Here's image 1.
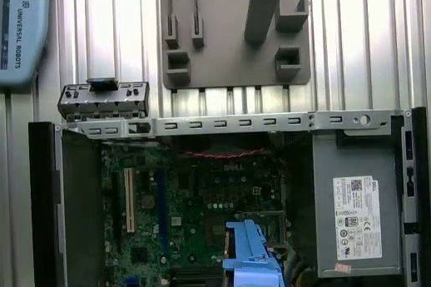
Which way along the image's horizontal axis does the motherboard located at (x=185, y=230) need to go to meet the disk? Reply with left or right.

right

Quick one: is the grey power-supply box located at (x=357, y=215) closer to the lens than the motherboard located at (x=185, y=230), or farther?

closer

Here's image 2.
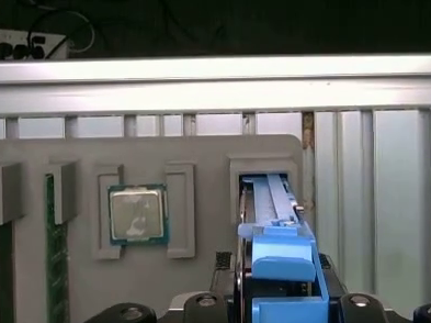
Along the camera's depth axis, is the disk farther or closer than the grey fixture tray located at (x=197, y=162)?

closer

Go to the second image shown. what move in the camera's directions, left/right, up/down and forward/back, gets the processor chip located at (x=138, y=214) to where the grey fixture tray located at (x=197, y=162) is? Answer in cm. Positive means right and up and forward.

(3.6, 3.1, 1.2)

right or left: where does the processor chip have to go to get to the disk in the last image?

right

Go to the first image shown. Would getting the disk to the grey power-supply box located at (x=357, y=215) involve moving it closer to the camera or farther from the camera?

farther

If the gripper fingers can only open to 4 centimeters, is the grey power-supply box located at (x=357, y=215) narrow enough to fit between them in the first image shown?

no

